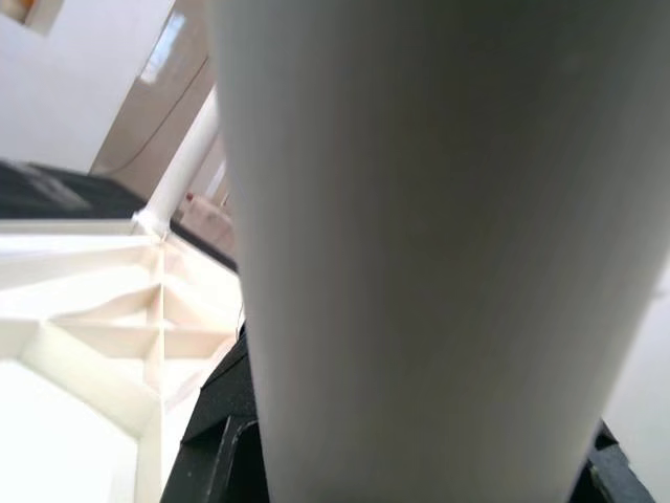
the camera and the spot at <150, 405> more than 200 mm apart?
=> Yep.
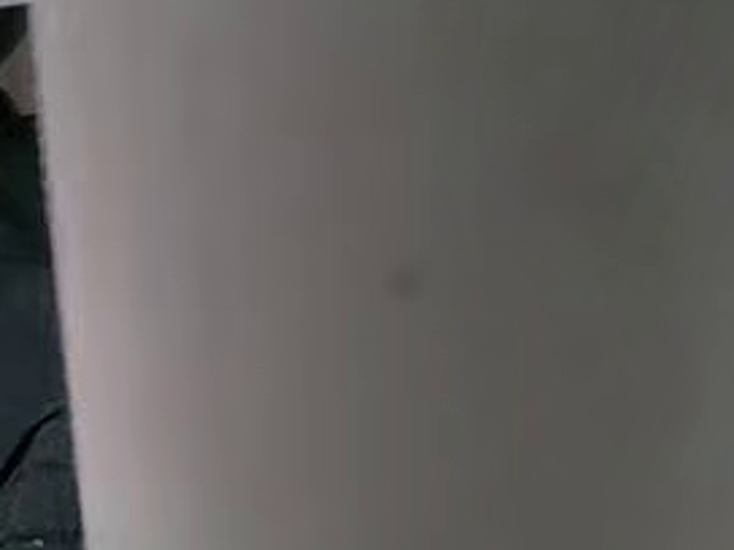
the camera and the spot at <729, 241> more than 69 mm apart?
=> Nope.
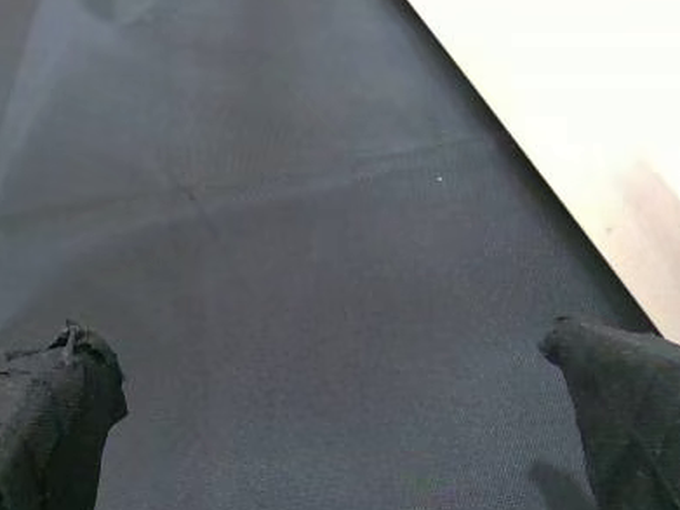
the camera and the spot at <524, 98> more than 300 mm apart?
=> Nope.
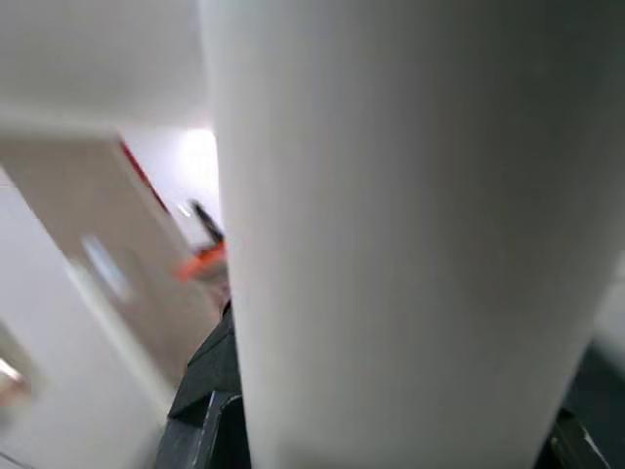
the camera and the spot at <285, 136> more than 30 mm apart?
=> Yep.
